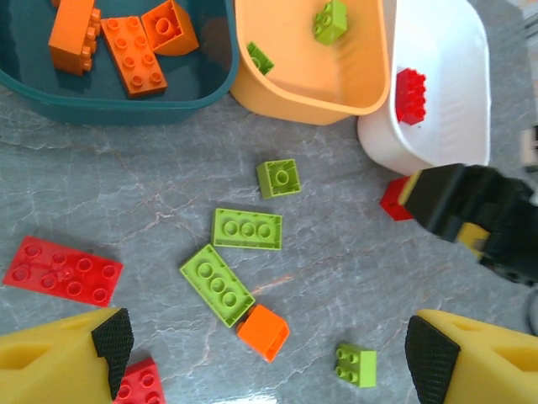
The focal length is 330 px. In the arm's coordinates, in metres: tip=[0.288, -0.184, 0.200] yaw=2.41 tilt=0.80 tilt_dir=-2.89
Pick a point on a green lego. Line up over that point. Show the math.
Green lego: at (212, 278)
Spot straight below the gripper: (151, 288)
Gap right in the image ~ 0.046 m
Gap up in the image ~ 0.007 m
Image right, in the arm's axes = (cos(yaw), sin(yaw)) = (cos(2.41), sin(2.41)) = (-0.744, 0.668)
Image up, in the arm's axes = (-sin(yaw), cos(yaw)) = (-0.668, -0.744)
Move = gap right * image right + gap up * image up = 0.046 * (-0.744, 0.668) + 0.007 * (-0.668, -0.744) = (-0.039, 0.026) m
Goal = tip + move = (0.288, -0.184) + (-0.039, 0.026) = (0.249, -0.158) m
Distance to move = sqrt((-0.039)**2 + 0.026**2) = 0.047 m
Lined up before moving (within 0.02 m)? 0.047 >= 0.02, so no
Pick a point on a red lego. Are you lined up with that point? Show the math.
Red lego: at (45, 267)
Spot straight below the gripper: (151, 288)
Gap right in the image ~ -0.070 m
Gap up in the image ~ 0.017 m
Image right, in the arm's axes = (cos(yaw), sin(yaw)) = (cos(2.41), sin(2.41)) = (-0.744, 0.668)
Image up, in the arm's axes = (-sin(yaw), cos(yaw)) = (-0.668, -0.744)
Move = gap right * image right + gap up * image up = -0.070 * (-0.744, 0.668) + 0.017 * (-0.668, -0.744) = (0.041, -0.059) m
Goal = tip + move = (0.288, -0.184) + (0.041, -0.059) = (0.329, -0.243) m
Distance to move = sqrt(0.041**2 + (-0.059)**2) = 0.072 m
Lined up (within 0.02 m)? 0.072 >= 0.02, so no
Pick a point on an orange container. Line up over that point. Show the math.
Orange container: at (318, 84)
Spot straight below the gripper: (151, 288)
Gap right in the image ~ 0.164 m
Gap up in the image ~ 0.212 m
Image right, in the arm's axes = (cos(yaw), sin(yaw)) = (cos(2.41), sin(2.41)) = (-0.744, 0.668)
Image up, in the arm's axes = (-sin(yaw), cos(yaw)) = (-0.668, -0.744)
Move = gap right * image right + gap up * image up = 0.164 * (-0.744, 0.668) + 0.212 * (-0.668, -0.744) = (-0.264, -0.048) m
Goal = tip + move = (0.288, -0.184) + (-0.264, -0.048) = (0.024, -0.232) m
Distance to move = sqrt((-0.264)**2 + (-0.048)**2) = 0.268 m
Lined up before moving (within 0.02 m)? 0.268 >= 0.02, so no
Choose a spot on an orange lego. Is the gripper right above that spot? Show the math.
Orange lego: at (139, 69)
Spot straight below the gripper: (151, 288)
Gap right in the image ~ -0.021 m
Gap up in the image ~ 0.175 m
Image right, in the arm's axes = (cos(yaw), sin(yaw)) = (cos(2.41), sin(2.41)) = (-0.744, 0.668)
Image up, in the arm's axes = (-sin(yaw), cos(yaw)) = (-0.668, -0.744)
Move = gap right * image right + gap up * image up = -0.021 * (-0.744, 0.668) + 0.175 * (-0.668, -0.744) = (-0.101, -0.144) m
Goal = tip + move = (0.288, -0.184) + (-0.101, -0.144) = (0.187, -0.328) m
Distance to move = sqrt((-0.101)**2 + (-0.144)**2) = 0.176 m
Lined up (within 0.02 m)? 0.176 >= 0.02, so no
